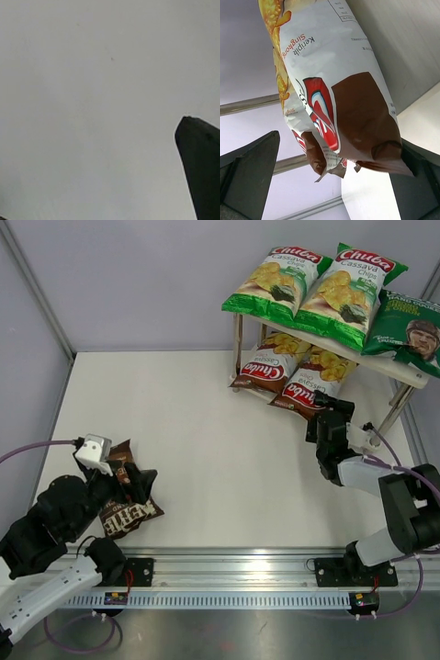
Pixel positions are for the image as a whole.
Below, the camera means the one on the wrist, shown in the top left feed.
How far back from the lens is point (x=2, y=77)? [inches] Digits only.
16.6
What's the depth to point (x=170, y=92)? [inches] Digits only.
18.7
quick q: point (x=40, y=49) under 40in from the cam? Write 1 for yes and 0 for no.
1
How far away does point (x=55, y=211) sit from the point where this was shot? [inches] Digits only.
15.6
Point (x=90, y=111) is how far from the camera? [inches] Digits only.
17.3
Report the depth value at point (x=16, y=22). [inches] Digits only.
17.6
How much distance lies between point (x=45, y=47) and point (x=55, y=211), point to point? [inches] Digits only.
6.4
